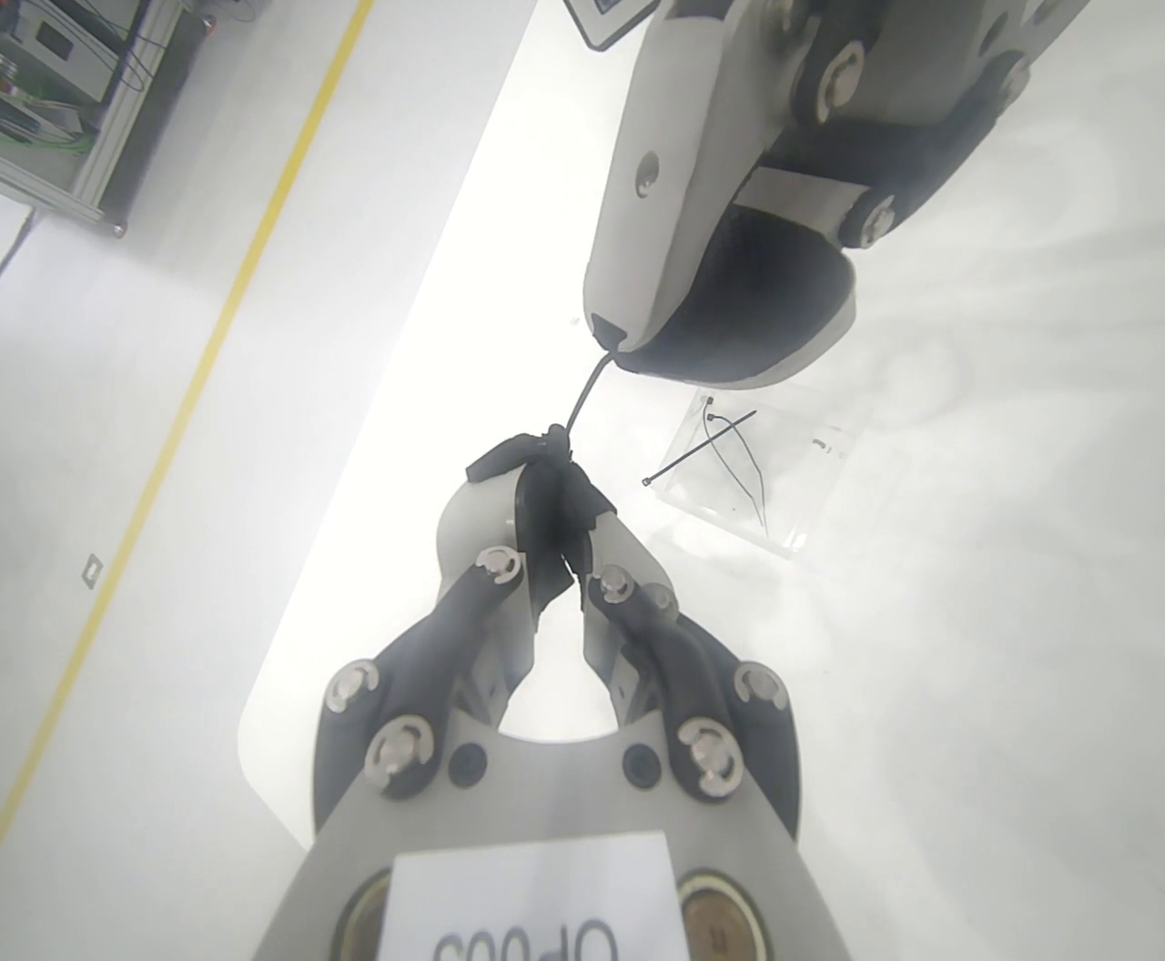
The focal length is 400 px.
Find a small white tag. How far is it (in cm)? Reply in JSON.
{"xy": [588, 899], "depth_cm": 4.6}
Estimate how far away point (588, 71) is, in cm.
38.5
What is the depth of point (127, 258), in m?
2.108
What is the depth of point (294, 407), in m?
1.518
